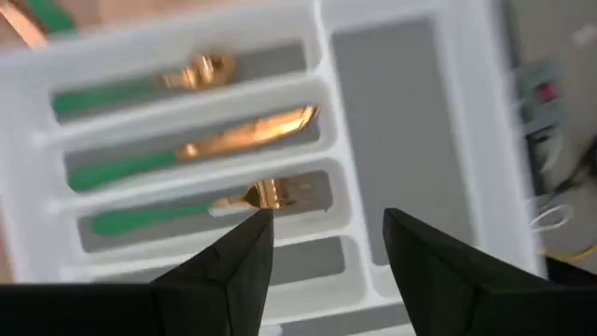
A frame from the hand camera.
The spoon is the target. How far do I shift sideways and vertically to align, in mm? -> 92 millimeters left and 46 millimeters up in the gripper's frame.
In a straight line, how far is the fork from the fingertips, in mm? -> 159 millimeters from the fingertips.
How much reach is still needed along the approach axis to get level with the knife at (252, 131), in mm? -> Approx. 165 millimeters.
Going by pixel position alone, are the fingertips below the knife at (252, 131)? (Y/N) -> Y.
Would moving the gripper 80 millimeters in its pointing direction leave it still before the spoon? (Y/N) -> Y
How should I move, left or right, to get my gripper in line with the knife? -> For the knife, it's left.
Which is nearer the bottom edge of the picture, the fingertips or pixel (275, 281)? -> Pixel (275, 281) is closer to the bottom edge than the fingertips.
